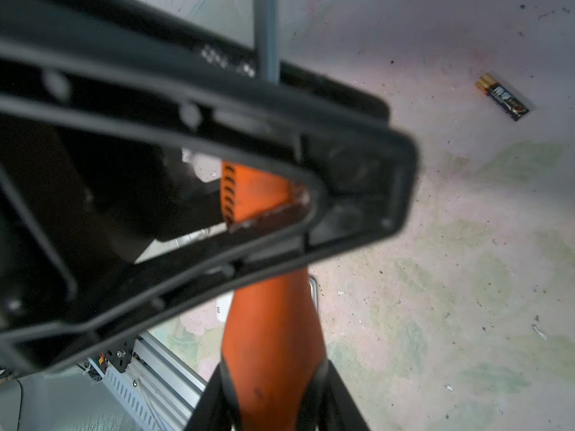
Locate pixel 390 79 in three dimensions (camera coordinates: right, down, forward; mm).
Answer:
(99, -122, 265)

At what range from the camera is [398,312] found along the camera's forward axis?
0.827 ft

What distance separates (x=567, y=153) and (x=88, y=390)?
28.77 inches

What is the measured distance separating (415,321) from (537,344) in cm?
8.2

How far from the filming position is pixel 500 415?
0.217 m

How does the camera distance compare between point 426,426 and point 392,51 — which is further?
point 392,51

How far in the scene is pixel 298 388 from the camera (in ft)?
0.226

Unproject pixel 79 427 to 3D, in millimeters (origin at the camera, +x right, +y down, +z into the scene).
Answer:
(-408, 388, 476)

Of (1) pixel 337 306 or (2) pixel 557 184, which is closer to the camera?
(2) pixel 557 184

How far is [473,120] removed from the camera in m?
0.236

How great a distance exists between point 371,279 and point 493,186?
4.88 inches

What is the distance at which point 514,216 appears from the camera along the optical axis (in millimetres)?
221

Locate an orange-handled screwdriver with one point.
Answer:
(271, 342)

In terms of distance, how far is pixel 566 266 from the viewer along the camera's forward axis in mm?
207

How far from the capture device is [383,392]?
25.4cm

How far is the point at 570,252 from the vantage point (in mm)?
206

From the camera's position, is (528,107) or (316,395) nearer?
(316,395)

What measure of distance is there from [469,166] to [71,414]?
764 millimetres
